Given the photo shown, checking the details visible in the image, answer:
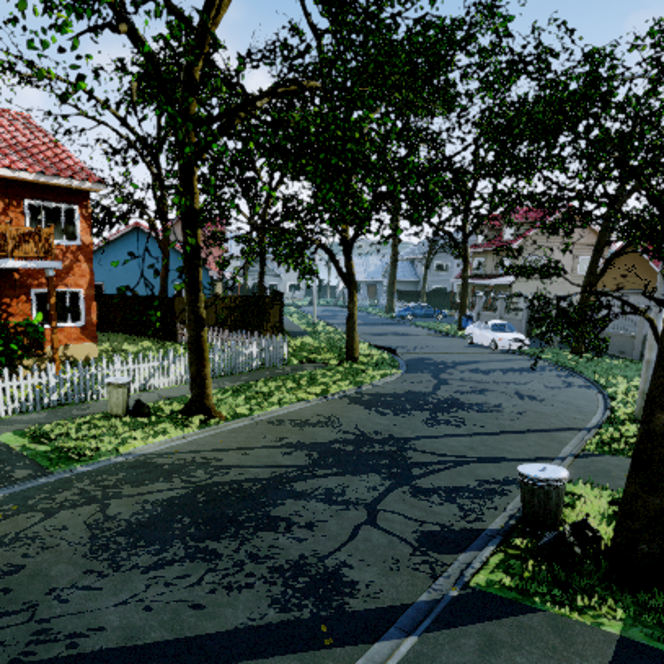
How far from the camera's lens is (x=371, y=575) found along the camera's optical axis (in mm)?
6404

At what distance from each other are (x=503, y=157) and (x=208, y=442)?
9017 mm

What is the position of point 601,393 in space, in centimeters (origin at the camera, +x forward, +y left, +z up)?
(1857, -895, -221)

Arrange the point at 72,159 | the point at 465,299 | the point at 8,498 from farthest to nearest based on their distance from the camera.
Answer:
1. the point at 465,299
2. the point at 72,159
3. the point at 8,498

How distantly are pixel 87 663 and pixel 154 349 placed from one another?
19.2 meters

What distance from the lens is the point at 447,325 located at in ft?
138

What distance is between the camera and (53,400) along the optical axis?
13.1m

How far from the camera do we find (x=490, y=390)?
59.8ft

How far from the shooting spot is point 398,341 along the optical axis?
31.7 meters

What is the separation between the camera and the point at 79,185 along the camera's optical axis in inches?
722

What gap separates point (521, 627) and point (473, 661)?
860 mm

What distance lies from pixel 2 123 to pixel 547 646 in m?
23.0

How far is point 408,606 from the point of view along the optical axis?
5863 mm

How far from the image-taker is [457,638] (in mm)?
5311

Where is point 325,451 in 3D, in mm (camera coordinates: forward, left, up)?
(11079, 165, -2603)

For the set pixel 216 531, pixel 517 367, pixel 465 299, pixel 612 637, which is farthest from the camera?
pixel 465 299

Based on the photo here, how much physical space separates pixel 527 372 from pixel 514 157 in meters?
12.2

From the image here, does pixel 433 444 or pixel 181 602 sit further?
pixel 433 444

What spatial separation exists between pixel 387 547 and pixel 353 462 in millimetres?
3359

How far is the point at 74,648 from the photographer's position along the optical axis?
4650mm

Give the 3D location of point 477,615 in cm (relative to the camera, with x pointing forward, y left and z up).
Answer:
(572, -160, -318)

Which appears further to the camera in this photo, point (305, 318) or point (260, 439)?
point (305, 318)

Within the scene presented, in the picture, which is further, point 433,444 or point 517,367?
point 517,367
